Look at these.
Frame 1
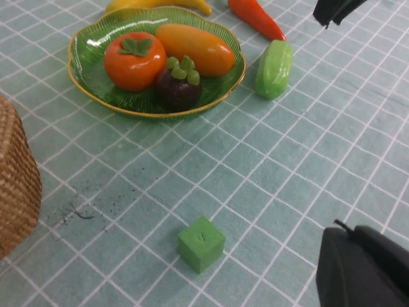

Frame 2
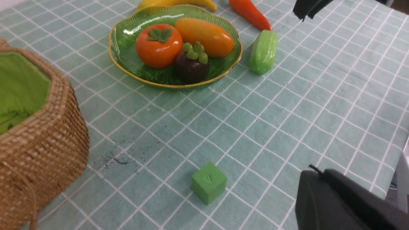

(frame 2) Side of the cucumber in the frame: right.
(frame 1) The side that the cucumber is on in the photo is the right.
